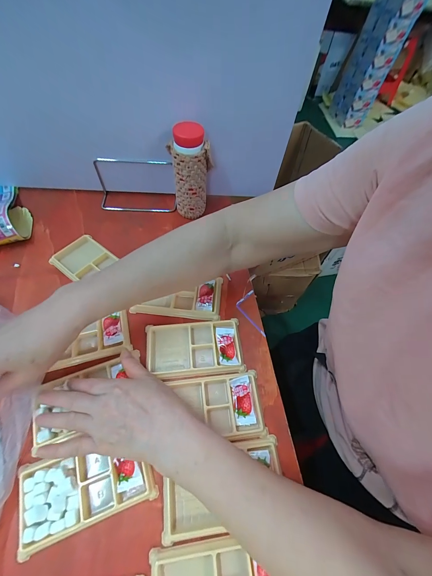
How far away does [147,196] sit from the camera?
52.5 centimetres

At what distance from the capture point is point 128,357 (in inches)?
12.76

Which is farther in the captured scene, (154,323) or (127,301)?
(154,323)

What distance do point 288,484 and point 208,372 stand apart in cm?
15.4

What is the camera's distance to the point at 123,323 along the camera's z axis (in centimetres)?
36.7

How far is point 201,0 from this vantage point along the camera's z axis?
0.564 feet

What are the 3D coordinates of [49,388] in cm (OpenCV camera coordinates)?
(-20.8, 12.5, 31.0)

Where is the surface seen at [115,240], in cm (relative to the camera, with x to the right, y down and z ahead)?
(-18.5, -8.6, 45.6)

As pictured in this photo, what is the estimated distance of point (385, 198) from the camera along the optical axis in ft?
0.630

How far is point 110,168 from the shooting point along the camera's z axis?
1.546 ft

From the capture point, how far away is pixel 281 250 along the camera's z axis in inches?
11.46

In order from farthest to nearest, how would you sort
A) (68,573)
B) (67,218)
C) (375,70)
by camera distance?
1. (375,70)
2. (67,218)
3. (68,573)

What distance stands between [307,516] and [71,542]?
0.240 m

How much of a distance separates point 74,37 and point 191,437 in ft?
1.670

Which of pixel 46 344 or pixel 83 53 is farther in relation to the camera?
pixel 83 53

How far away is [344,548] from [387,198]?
265 millimetres

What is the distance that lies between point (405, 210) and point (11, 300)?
0.507 meters

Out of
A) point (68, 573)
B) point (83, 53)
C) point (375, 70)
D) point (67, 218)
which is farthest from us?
point (375, 70)

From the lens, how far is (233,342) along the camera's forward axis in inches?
14.23

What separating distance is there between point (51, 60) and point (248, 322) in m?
0.493

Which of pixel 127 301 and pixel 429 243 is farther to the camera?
pixel 127 301

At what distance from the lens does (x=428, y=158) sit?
0.168m

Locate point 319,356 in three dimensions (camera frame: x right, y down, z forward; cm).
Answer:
(17.6, 11.6, 42.3)
